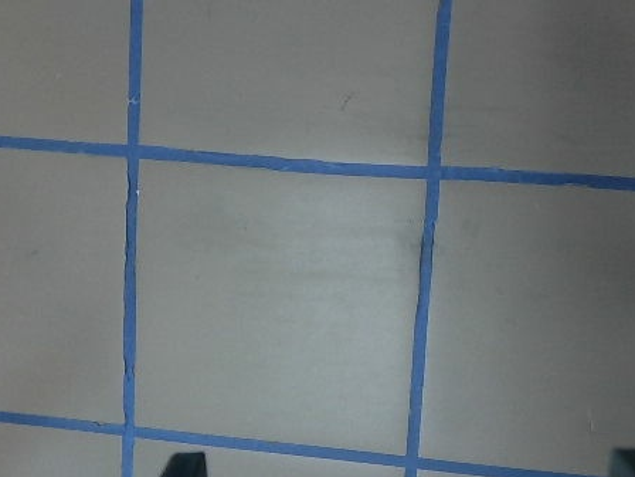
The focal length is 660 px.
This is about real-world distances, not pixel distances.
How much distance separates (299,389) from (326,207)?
0.152 meters

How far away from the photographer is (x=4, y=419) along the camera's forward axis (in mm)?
590

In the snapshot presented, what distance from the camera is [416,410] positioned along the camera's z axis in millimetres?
531

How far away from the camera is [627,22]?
1.521 ft

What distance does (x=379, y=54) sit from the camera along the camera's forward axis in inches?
19.48

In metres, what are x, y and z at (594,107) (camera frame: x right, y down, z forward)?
(0.206, -0.098, 0.476)

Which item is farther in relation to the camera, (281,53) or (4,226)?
(4,226)

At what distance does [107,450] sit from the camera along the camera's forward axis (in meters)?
0.579

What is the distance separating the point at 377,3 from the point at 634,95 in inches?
7.98

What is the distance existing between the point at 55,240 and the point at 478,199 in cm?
34.7

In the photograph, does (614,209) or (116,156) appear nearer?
(614,209)

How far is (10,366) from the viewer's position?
581 millimetres

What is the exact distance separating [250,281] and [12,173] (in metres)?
0.217

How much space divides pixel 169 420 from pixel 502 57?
40.0 cm

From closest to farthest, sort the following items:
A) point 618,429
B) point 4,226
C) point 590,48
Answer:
point 590,48, point 618,429, point 4,226

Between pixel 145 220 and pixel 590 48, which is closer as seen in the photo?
pixel 590 48

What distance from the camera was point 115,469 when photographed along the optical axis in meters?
0.581

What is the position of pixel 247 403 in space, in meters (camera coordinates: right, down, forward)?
(-0.058, 0.137, 0.553)

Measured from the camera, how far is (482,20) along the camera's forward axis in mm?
479

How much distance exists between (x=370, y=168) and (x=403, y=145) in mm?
31

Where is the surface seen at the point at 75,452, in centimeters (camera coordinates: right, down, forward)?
(-20.9, 18.5, 58.4)

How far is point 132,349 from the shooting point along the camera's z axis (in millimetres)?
562

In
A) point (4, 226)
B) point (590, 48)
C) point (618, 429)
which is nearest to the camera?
point (590, 48)
